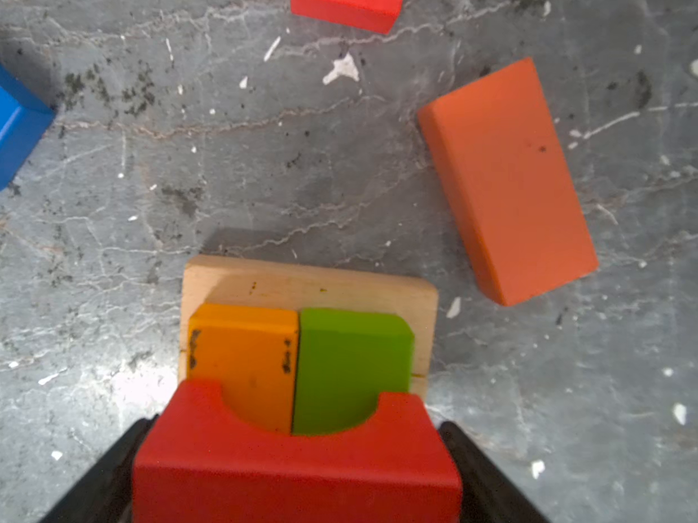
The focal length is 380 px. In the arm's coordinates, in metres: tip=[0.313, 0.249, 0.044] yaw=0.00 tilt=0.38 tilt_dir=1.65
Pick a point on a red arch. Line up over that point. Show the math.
Red arch: pixel (293, 491)
Spot straight below the gripper: (291, 438)
Error right in the image ≈ 0.001 m
Error up in the image ≈ 0.008 m (measured in the arm's xy plane; from this camera angle, the point appears below the landing spot)
Image right, in the arm's axes = (cos(yaw), sin(yaw)) = (cos(0.00), sin(0.00)) = (1.000, 0.000)
Image up, in the arm's axes = (-sin(yaw), cos(yaw)) = (0.000, 1.000)
Move = error right · image right + error up · image up = 0.001 · (1.000, 0.000) + 0.008 · (0.000, 1.000) = (0.001, 0.008) m
New position = tip + move = (0.313, 0.249) + (0.001, 0.008) = (0.314, 0.257) m
Distance to move = √(0.001² + 0.008²) = 0.008 m
Lined up before moving (within 0.02 m)? 0.008 < 0.02, so yes
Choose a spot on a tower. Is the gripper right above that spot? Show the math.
Tower: pixel (306, 286)
Spot straight below the gripper: (291, 438)
Error right in the image ≈ 0.003 m
Error up in the image ≈ 0.031 m
Image right, in the arm's axes = (cos(yaw), sin(yaw)) = (cos(0.00), sin(0.00)) = (1.000, 0.000)
Image up, in the arm's axes = (-sin(yaw), cos(yaw)) = (0.000, 1.000)
Move = error right · image right + error up · image up = 0.003 · (1.000, 0.000) + 0.031 · (0.000, 1.000) = (0.003, 0.031) m
New position = tip + move = (0.313, 0.249) + (0.003, 0.031) = (0.316, 0.280) m
Distance to move = √(0.003² + 0.031²) = 0.031 m
Lined up (within 0.02 m)? 0.031 ≥ 0.02, so no
